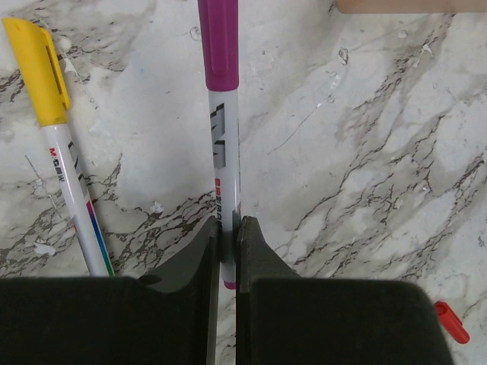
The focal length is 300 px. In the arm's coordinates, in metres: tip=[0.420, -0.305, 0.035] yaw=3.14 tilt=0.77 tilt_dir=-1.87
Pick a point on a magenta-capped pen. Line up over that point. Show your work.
Magenta-capped pen: at (224, 152)
Where the gripper would land: (225, 216)
Offset right in the picture ~ -0.011 m
Offset up in the picture ~ 0.037 m
Picture right, in the arm's axes = (cos(yaw), sin(yaw)) = (cos(3.14), sin(3.14)) = (-1.000, 0.002)
Picture up, in the arm's axes = (-sin(yaw), cos(yaw)) = (-0.002, -1.000)
Move = offset right * picture right + offset up * picture up = -0.011 * (-1.000, 0.002) + 0.037 * (-0.002, -1.000) = (0.011, -0.037) m
Goal = tip + move = (0.420, -0.305) + (0.011, -0.037) = (0.431, -0.342) m
Length of the move = sqrt(0.011**2 + (-0.037)**2) = 0.039 m
Lined up before moving (within 0.02 m)? 0.039 >= 0.02, so no
